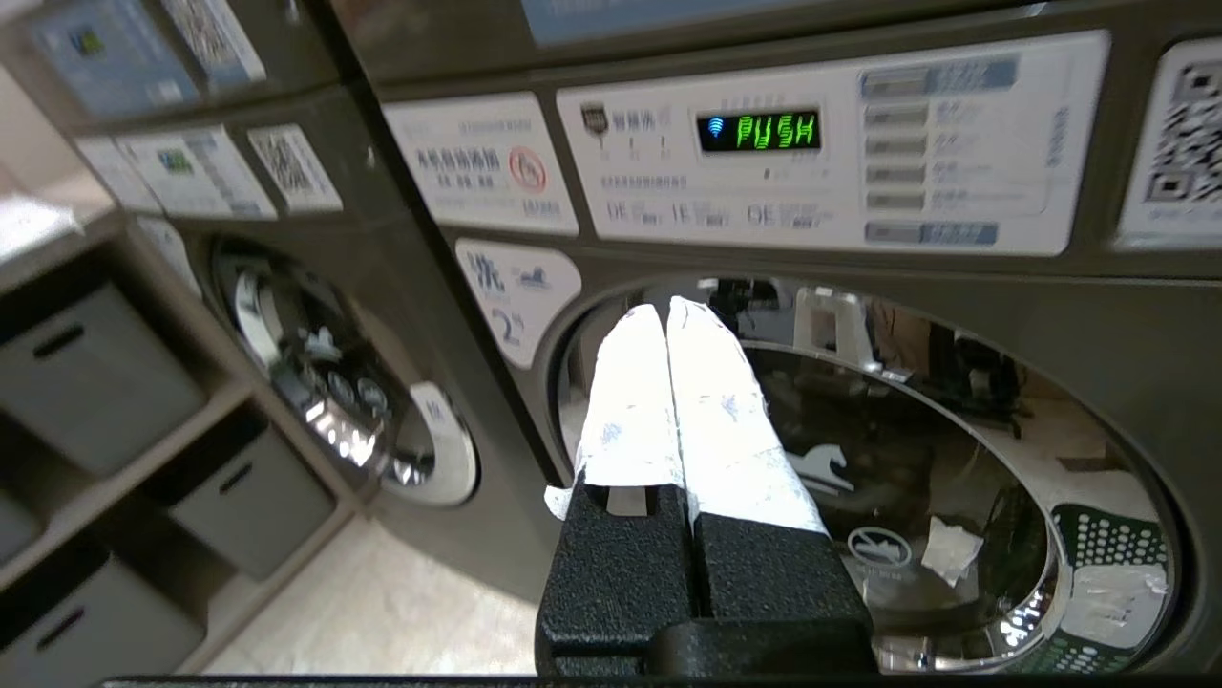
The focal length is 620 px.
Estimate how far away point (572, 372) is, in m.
0.621
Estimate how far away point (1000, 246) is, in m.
0.329
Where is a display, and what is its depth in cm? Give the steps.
Location: (766, 130)
Endpoints: (699, 133), (819, 129)
Apparent size = sqrt((819 - 699)^2 + (133 - 129)^2) = 120 px
Physical size ≈ 7.0 cm
Depth = focal length * physical size / apparent size = 620 * 7.0 / 120 = 36.2 cm
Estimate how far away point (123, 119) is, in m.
0.748
